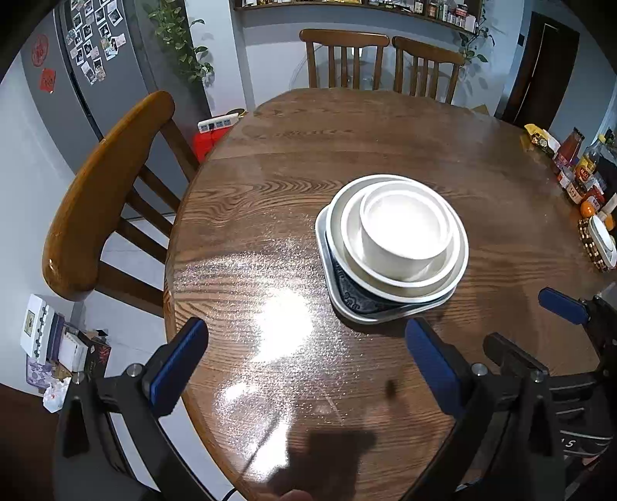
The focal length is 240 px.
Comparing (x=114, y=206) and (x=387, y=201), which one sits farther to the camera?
(x=114, y=206)

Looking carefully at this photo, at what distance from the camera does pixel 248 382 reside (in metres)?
0.193

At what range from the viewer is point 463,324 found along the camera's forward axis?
0.212 m

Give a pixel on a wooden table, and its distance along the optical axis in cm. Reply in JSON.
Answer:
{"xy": [347, 134], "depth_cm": 38.9}

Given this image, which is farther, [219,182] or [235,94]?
[235,94]

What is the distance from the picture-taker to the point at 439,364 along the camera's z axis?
7.4 cm

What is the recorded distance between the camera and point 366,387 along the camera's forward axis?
0.188 m

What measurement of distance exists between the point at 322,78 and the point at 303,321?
124.0cm

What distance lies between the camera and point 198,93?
0.968 m

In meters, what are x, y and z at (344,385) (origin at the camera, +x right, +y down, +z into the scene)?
(0.031, 0.122, 0.191)

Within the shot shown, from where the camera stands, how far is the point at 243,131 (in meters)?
0.408

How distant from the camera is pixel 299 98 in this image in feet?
1.594

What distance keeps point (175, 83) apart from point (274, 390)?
122.4 cm

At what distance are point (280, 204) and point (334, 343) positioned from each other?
0.601 feet

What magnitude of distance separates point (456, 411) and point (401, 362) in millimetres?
155

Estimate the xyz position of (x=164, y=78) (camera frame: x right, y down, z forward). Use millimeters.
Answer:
(-627, -750, 663)

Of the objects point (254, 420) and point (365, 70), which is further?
point (365, 70)

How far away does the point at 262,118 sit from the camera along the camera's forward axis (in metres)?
0.434
